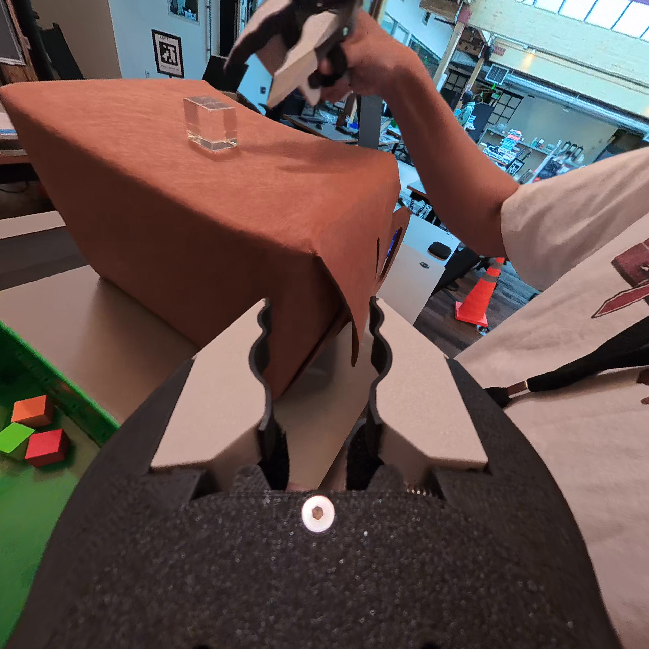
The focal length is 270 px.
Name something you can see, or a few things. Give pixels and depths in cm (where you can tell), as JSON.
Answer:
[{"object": "brown cloth", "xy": [354, 309], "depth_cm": 28.1}, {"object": "orange cone", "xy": [479, 291], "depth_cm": 250.4}, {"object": "clear block", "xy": [210, 122]}]

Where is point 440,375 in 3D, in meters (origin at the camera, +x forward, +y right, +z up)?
(0.085, 0.036, -0.016)

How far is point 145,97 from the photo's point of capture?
34.2 cm

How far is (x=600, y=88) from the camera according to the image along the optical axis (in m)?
4.766

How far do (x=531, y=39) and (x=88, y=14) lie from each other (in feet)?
22.591

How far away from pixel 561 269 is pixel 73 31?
20.583ft

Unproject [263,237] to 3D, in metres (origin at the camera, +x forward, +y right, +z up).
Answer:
(0.214, -0.048, 0.069)

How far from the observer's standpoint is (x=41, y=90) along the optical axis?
0.289 metres

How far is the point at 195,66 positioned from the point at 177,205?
6.047 m

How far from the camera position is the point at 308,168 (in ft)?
0.986

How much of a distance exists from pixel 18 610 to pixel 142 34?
227.38 inches

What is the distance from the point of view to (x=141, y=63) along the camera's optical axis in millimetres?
3804

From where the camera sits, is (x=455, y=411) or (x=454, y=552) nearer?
(x=454, y=552)

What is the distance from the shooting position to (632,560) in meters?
0.150

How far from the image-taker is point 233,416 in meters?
0.072

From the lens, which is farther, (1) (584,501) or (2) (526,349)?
(2) (526,349)

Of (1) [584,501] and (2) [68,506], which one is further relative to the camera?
(1) [584,501]

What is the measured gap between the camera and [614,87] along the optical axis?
4.677 metres
